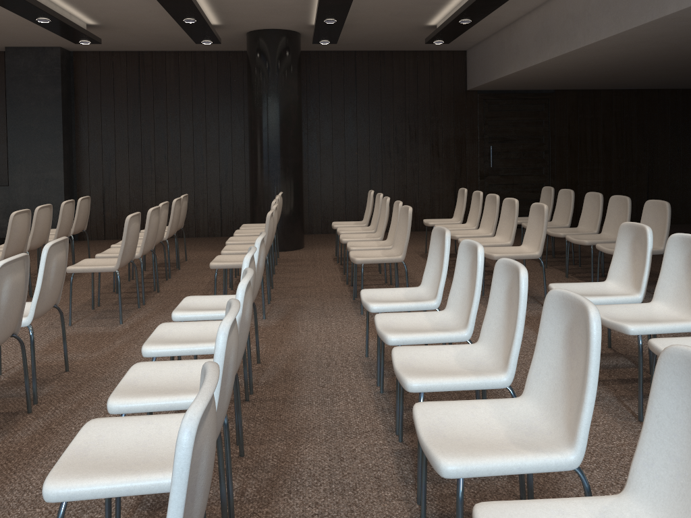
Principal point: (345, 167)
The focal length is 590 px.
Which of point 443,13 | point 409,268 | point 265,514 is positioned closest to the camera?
point 265,514

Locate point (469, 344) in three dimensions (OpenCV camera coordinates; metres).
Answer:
(0.58, 0.83, 2.77)

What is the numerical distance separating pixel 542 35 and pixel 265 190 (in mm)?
4196

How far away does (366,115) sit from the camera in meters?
10.2

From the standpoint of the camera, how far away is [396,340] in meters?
2.91

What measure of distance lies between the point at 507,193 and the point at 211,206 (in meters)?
5.18

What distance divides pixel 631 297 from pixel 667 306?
27 cm

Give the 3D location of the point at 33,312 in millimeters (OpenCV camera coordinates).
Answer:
(-1767, 821, 3349)

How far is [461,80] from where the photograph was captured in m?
10.4

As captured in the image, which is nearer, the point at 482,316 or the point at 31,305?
the point at 31,305

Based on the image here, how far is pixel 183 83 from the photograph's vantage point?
9958mm

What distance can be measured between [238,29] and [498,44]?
3.79 meters

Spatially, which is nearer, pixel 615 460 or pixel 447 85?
pixel 615 460

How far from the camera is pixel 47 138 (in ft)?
30.9

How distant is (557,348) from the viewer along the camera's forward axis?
2060 mm

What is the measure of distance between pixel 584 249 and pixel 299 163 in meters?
4.16

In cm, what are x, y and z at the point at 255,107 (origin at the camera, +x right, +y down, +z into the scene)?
(-128, -86, 843)

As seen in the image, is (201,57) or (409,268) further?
(201,57)

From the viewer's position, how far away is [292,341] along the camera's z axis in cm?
436

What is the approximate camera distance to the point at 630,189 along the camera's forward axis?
10663 mm

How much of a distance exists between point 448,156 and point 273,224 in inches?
227

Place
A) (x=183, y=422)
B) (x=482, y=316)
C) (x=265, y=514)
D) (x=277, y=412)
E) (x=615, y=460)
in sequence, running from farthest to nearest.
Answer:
(x=482, y=316) > (x=277, y=412) > (x=615, y=460) > (x=265, y=514) > (x=183, y=422)

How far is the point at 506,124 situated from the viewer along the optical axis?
34.4 ft
